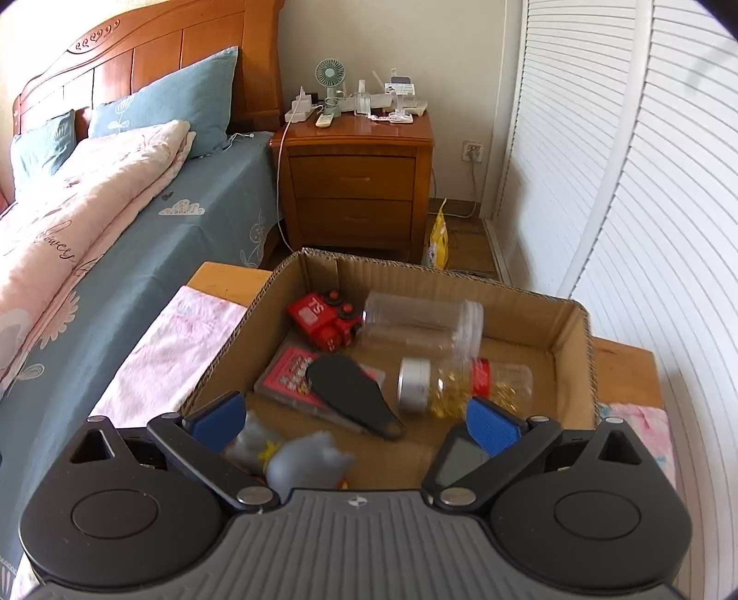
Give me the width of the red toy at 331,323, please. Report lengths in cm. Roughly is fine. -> 4
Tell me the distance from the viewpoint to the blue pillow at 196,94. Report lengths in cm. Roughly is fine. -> 81
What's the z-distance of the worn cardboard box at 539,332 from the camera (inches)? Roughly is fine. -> 11
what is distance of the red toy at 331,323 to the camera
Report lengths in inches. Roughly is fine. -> 11
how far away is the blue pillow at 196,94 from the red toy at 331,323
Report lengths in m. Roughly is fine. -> 0.99
